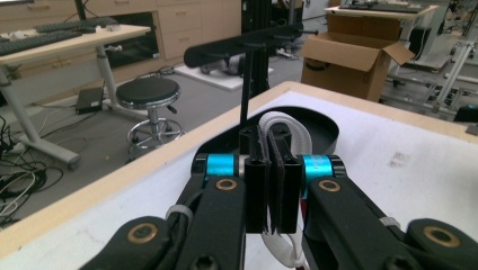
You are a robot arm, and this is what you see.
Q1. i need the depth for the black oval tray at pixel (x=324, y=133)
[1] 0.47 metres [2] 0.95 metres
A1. 1

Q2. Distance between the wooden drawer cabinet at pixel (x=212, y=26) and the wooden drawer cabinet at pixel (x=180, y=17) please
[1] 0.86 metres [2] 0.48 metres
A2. 2

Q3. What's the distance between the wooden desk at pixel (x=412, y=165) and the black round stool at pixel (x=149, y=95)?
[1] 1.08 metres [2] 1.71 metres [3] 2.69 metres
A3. 1

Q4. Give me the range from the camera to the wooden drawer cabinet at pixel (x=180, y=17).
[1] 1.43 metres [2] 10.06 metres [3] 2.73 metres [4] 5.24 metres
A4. 3

